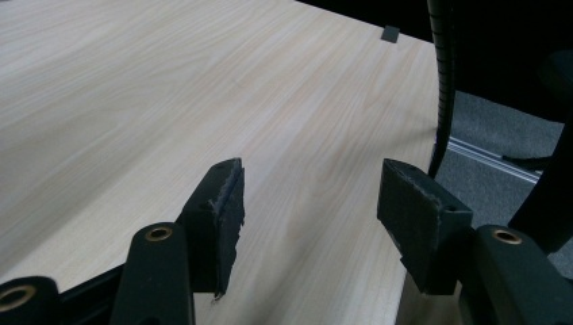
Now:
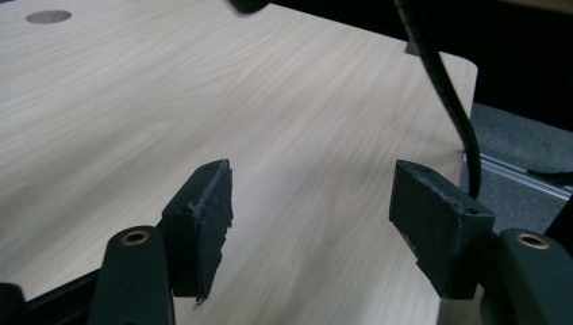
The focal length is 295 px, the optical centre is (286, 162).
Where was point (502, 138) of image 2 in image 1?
[479, 125]
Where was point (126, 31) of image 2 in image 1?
[86, 12]
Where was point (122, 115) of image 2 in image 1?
[78, 104]
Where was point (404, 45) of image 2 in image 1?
[381, 31]
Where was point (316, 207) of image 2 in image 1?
[281, 201]
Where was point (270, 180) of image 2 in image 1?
hidden
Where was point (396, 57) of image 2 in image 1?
[372, 44]
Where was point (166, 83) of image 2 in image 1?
[128, 69]
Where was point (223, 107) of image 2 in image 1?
[189, 96]
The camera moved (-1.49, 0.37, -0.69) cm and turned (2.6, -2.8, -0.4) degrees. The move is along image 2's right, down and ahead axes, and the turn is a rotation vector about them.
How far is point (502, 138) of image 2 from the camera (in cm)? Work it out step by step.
Match in image 1: (479, 125)
Lens distortion: small
Without the rotation = (479, 125) rotated by (-2.6, 2.8, 0.4) degrees = (500, 139)
Parallax in x = 500 − 502 = -2 px, too small to triangulate
Estimated depth ≈ 133.9 cm
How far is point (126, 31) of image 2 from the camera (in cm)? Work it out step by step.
Match in image 1: (86, 12)
Lens distortion: small
Without the rotation = (86, 12) rotated by (-2.6, 2.8, 0.4) degrees = (111, 31)
Parallax in x = 111 − 126 = -15 px
Pixels from centre = 111 − 286 = -175 px
Depth = (focal length × move right − pixels from centre × move ahead) / parallax = (295 × (-1.49) − (-175) × (-0.69)) / (-15) = (-439.55 − 120.75) / (-15) = -560.3 / (-15) = 37.4 cm
